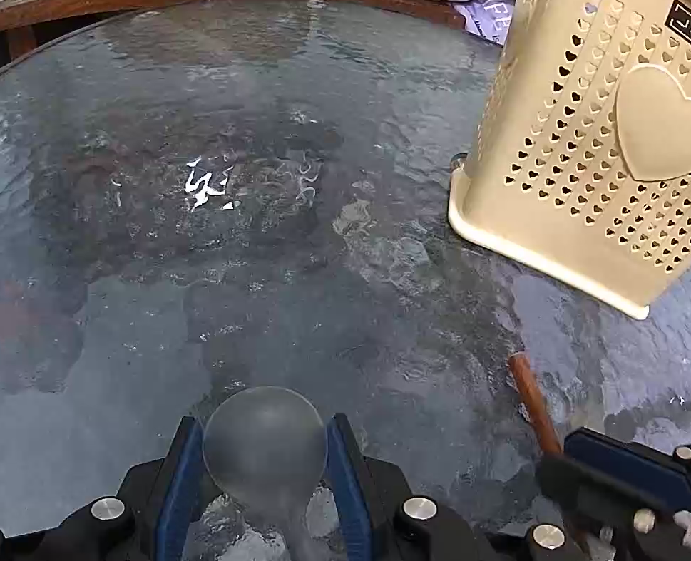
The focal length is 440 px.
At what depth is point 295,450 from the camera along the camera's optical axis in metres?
0.117

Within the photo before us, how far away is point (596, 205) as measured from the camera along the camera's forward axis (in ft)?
0.583

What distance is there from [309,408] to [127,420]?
0.058 meters

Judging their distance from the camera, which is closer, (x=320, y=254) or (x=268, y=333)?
(x=268, y=333)

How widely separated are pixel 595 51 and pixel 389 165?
0.135 m

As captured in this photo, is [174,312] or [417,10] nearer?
[174,312]

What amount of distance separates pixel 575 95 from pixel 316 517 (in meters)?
0.177

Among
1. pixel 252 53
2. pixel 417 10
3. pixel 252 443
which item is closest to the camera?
pixel 252 443

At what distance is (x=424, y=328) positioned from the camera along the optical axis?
171 millimetres

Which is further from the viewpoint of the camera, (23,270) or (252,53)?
(252,53)

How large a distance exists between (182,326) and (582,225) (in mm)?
181

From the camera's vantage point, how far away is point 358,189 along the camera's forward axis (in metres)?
0.219

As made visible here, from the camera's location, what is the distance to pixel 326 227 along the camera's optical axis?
19.6 centimetres

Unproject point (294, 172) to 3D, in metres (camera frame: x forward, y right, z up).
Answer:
(0.217, -0.025, 0.055)

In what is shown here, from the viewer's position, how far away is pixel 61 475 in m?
0.102

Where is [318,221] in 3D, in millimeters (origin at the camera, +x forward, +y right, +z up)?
(197, -12, 27)

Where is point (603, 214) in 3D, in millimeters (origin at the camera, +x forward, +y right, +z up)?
(177, 121, 32)

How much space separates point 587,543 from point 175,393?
0.161m

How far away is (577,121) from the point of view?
15.1 centimetres

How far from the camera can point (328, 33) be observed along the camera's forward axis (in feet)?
1.262

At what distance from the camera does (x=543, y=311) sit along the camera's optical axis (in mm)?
194

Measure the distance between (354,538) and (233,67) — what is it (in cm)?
31.4

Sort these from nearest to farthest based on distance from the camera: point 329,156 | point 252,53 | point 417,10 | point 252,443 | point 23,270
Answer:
point 252,443 < point 23,270 < point 329,156 < point 252,53 < point 417,10
